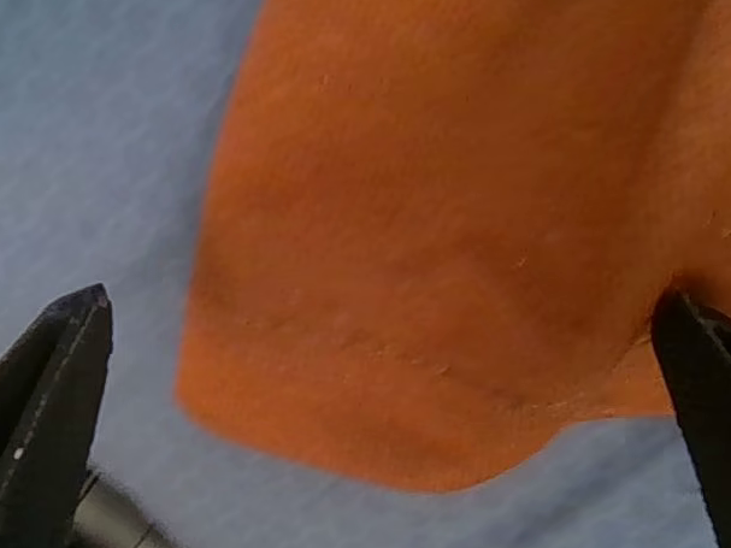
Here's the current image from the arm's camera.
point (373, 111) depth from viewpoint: 114 mm
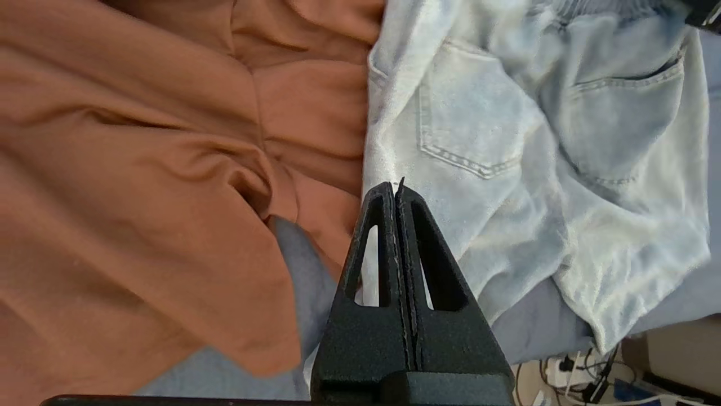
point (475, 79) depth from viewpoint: 367 mm
